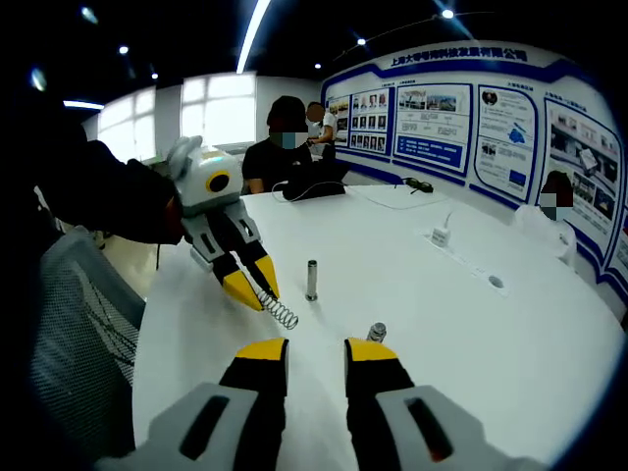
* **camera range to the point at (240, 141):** 382 cm
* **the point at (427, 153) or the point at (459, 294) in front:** the point at (459, 294)
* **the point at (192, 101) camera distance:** 295 cm
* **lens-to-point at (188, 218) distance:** 19 cm
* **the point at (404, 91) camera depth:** 203 cm
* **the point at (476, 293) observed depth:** 27 cm
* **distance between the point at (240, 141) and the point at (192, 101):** 150 cm
